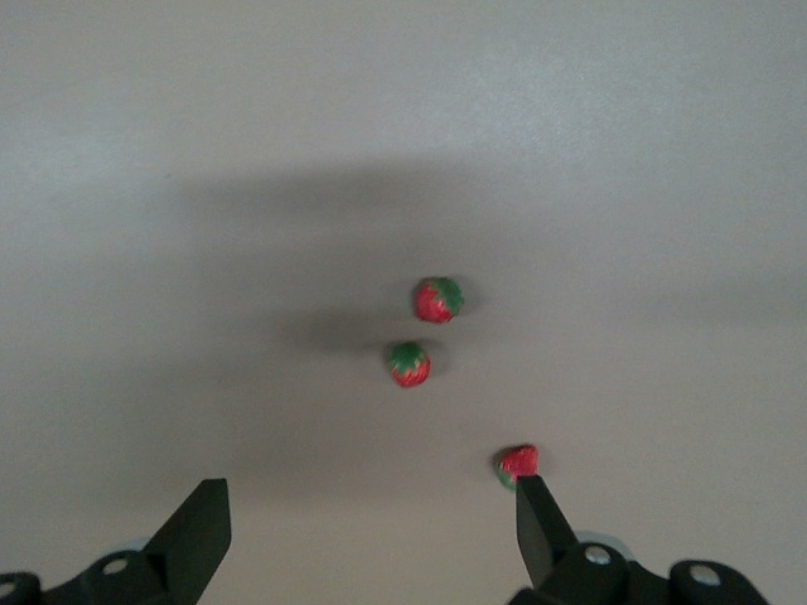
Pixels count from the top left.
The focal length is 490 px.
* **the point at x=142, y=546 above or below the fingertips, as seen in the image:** Below
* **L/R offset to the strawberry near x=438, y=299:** Right by 3.5 cm
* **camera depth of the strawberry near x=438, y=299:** 34.7 cm
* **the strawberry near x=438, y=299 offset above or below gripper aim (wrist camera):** Up by 4.2 cm
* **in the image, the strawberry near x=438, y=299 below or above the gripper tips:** Above
